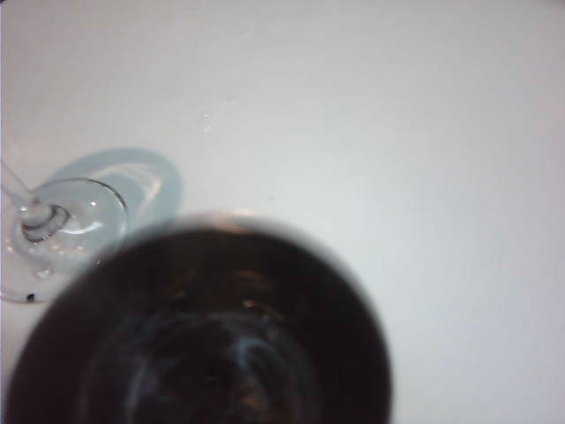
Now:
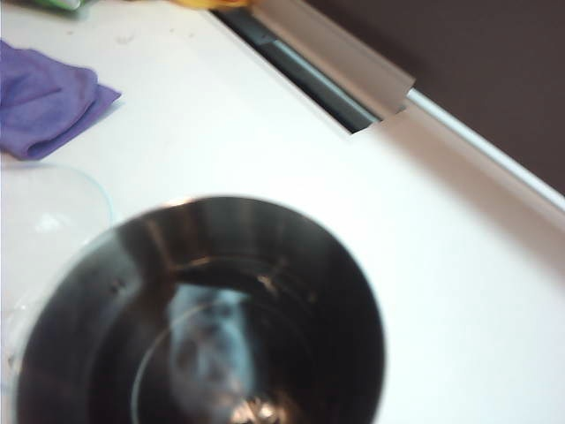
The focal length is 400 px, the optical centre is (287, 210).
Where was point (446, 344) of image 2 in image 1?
[504, 106]
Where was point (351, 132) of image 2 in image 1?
out of view
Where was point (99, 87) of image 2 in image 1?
out of view
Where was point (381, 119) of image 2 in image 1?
out of view
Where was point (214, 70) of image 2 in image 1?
out of view
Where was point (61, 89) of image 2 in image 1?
out of view
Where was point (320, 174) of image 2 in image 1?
out of view
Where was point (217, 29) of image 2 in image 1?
out of view
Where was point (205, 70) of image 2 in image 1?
out of view
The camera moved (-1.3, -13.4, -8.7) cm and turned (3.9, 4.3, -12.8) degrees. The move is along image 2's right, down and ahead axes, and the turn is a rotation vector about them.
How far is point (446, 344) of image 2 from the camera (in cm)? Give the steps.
Same point in image 1: (504, 106)
Lens distortion: small
Corrected for the turn = (504, 106) rotated by (-3.9, -4.3, 12.8) degrees = (478, 182)
Parallax in y = 182 - 344 = -162 px
Pixels from centre = 182 - 210 = -28 px
Depth = (focal length * move down - pixels from centre * move ahead) / parallax = (400 * (-13.4) - (-28) * (-8.7)) / (-162) = (-5360 - 243.6) / (-162) = -5603.6 / (-162) = 34.6 cm
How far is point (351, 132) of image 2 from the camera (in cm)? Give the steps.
Same point in image 1: out of view, so can't triangulate
Depth ~ 52.2 cm
